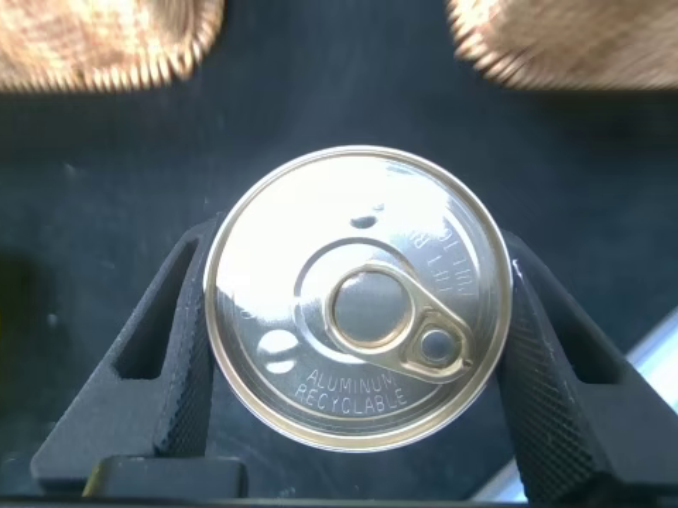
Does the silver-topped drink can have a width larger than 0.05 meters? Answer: Yes
